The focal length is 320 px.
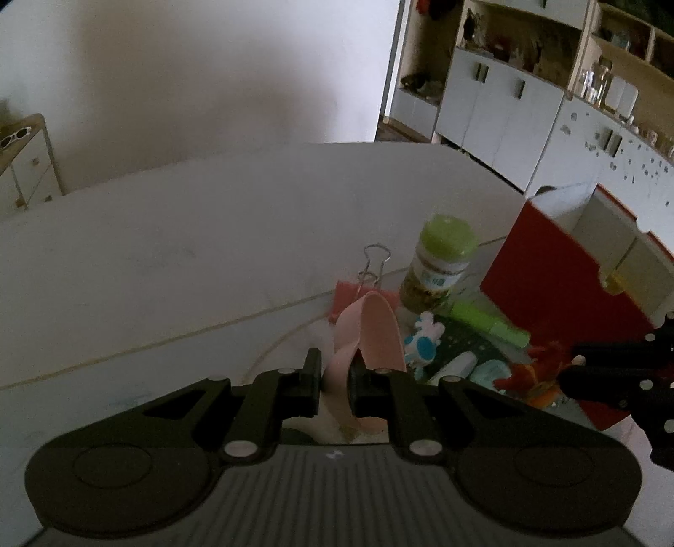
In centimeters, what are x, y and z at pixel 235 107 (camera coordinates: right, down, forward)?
(-33.6, -59.1, 92.5)

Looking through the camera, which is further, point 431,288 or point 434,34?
point 434,34

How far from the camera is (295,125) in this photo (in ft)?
3.559

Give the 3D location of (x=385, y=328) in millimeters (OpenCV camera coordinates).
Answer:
(28, 26, 167)

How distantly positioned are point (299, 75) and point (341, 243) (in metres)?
0.937

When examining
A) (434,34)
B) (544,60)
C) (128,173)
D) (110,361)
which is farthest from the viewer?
(434,34)

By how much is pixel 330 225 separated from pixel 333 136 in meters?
1.008

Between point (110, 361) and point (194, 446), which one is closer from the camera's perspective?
point (194, 446)

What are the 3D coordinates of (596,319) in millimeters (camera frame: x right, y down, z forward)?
(213, 32, 189)

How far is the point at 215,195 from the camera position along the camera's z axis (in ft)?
1.154

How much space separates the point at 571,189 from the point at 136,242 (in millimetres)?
489

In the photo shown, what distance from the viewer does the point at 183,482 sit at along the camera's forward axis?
1.77 inches

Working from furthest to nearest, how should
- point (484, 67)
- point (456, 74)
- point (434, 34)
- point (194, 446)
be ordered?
point (434, 34)
point (456, 74)
point (484, 67)
point (194, 446)

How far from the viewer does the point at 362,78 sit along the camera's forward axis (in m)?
1.049

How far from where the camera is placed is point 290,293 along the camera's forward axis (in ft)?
0.876

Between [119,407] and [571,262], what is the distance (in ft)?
1.185

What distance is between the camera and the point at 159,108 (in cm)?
79.4

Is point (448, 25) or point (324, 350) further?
point (448, 25)

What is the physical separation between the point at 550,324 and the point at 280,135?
1108 mm

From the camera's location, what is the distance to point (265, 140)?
107.4 centimetres

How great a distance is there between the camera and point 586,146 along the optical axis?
1277mm

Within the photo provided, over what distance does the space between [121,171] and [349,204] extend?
0.943m

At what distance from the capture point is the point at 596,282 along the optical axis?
0.184 meters
